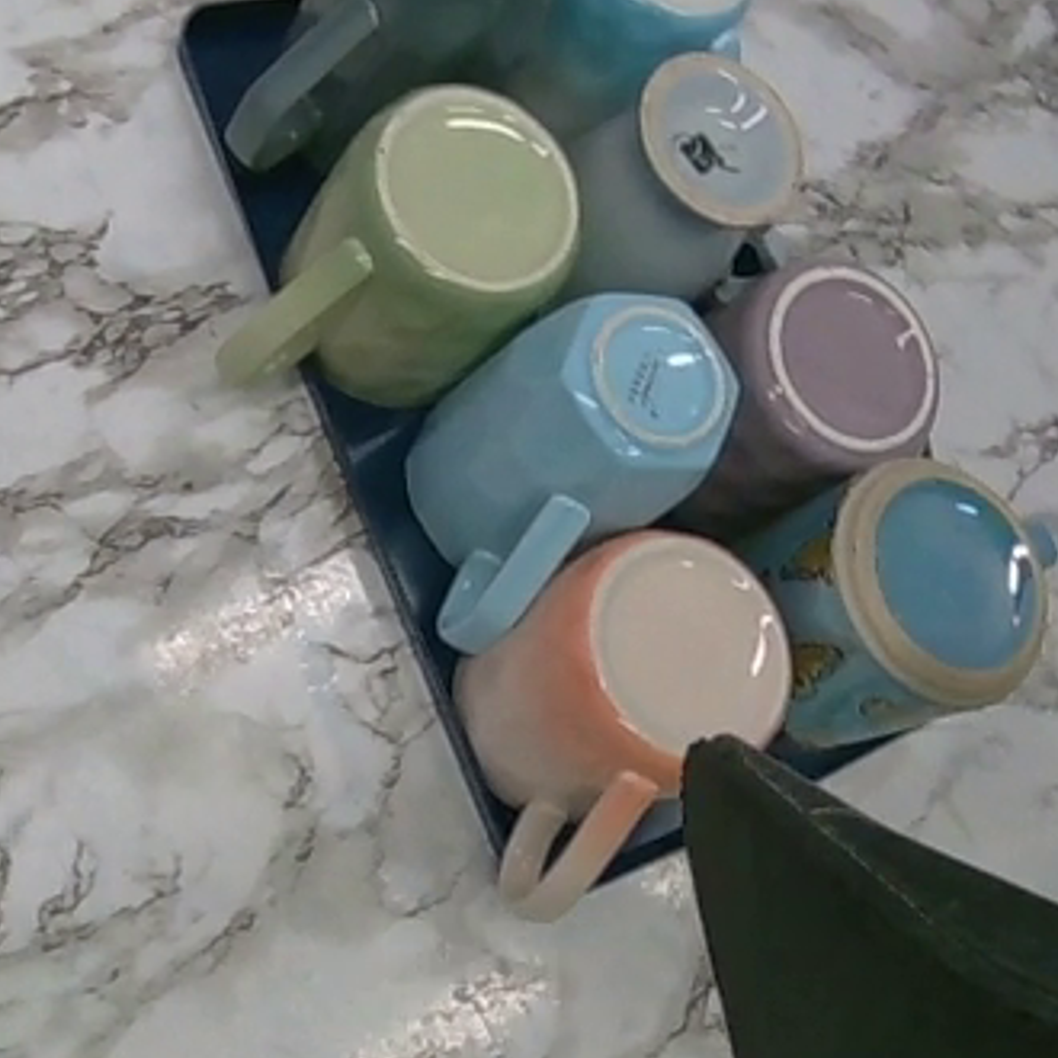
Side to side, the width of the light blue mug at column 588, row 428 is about seven centimetres.
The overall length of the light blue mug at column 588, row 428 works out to twelve centimetres.
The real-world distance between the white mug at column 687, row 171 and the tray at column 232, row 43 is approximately nineteen centimetres.
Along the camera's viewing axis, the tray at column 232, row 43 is forty-nine centimetres out.
